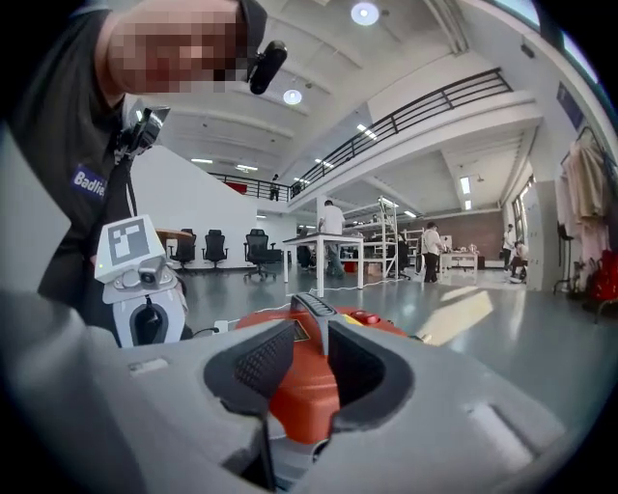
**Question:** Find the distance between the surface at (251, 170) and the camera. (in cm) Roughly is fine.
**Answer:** 739 centimeters

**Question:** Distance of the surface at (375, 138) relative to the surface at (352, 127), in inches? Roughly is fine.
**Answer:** 107 inches

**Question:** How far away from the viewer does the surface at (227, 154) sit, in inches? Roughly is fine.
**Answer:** 246 inches

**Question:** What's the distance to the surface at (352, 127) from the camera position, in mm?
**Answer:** 4618 millimeters

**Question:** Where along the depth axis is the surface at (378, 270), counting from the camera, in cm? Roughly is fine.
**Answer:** 306 centimeters

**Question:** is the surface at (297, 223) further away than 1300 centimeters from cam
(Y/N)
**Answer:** N

